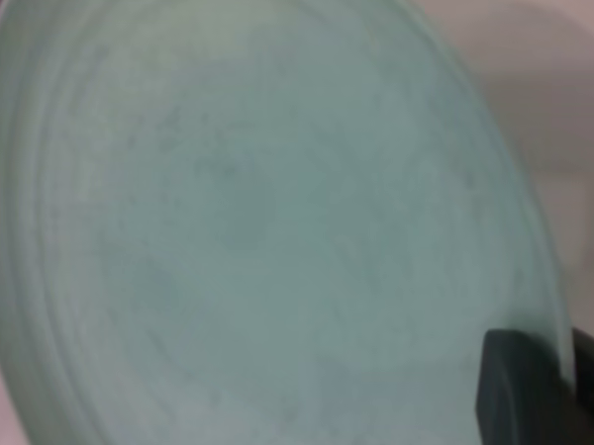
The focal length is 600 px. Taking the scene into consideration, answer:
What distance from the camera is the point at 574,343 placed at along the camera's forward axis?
116 mm

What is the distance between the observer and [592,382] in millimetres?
111

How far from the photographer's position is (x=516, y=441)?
86 millimetres

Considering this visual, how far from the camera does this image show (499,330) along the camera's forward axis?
0.412 feet

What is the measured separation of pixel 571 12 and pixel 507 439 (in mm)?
118

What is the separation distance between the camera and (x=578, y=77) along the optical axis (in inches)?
6.19

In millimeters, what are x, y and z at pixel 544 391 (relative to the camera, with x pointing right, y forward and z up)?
(40, 99, -28)

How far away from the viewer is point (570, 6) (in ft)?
0.519

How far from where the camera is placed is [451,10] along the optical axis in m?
0.183

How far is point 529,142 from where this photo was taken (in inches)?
6.55

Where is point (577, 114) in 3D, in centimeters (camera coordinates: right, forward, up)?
(7.2, 15.8, 2.8)

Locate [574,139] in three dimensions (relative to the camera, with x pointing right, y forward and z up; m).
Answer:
(0.072, 0.158, 0.021)

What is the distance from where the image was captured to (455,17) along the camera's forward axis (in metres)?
0.182
